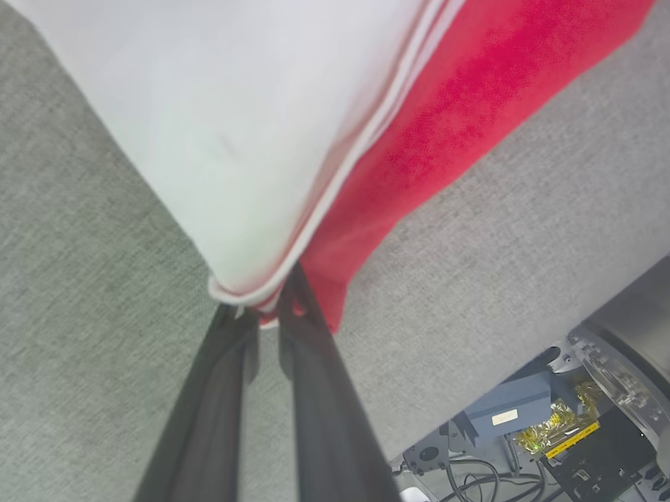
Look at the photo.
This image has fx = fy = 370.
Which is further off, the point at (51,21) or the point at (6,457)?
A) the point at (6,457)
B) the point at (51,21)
A
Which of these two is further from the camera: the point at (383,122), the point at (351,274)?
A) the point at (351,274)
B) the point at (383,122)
A
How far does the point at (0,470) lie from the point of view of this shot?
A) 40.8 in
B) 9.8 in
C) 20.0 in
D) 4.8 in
D
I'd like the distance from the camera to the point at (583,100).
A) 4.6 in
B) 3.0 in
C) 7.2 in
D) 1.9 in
A
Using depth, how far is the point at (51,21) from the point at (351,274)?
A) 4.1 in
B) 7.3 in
A
